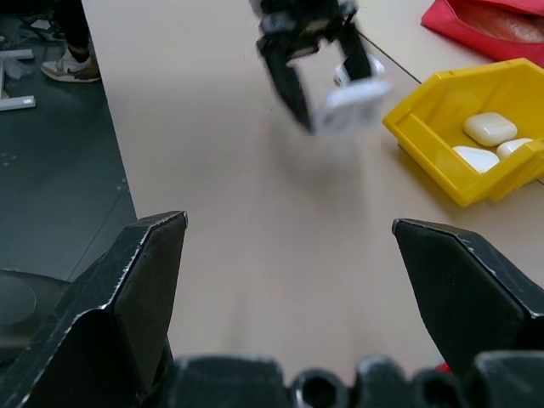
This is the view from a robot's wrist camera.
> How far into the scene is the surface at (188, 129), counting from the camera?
0.328 meters
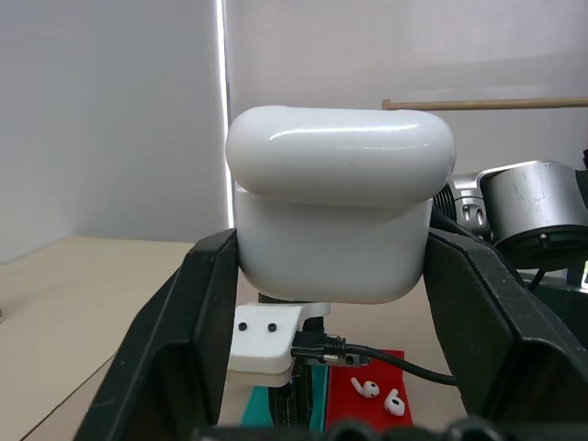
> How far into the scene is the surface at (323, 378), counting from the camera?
0.318 meters
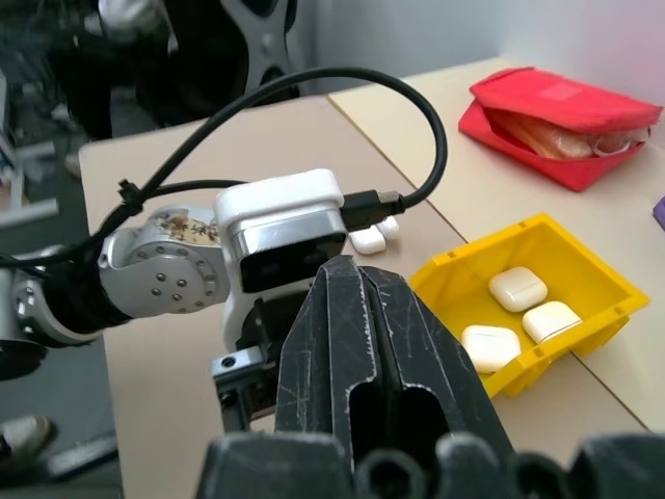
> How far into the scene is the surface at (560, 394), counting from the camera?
0.340 meters
